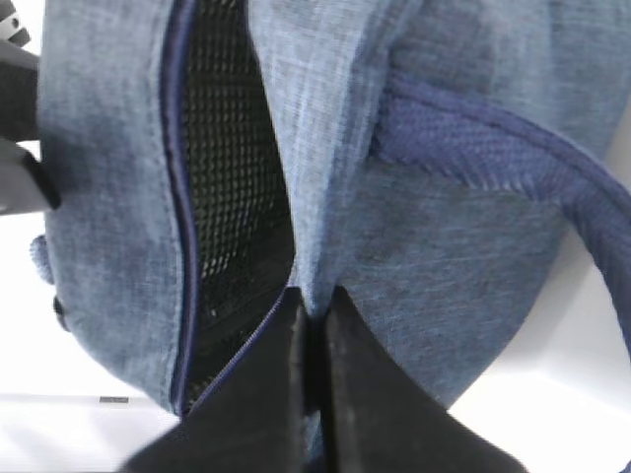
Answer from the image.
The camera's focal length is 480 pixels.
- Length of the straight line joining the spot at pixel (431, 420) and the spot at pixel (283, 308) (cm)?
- 4.3 cm
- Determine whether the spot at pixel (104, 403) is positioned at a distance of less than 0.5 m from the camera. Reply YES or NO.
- NO
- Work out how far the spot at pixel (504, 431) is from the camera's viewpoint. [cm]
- 25.6 cm
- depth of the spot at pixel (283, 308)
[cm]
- 10.3 cm
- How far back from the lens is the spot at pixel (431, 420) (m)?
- 0.067 m
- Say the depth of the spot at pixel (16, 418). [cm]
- 80.0 cm
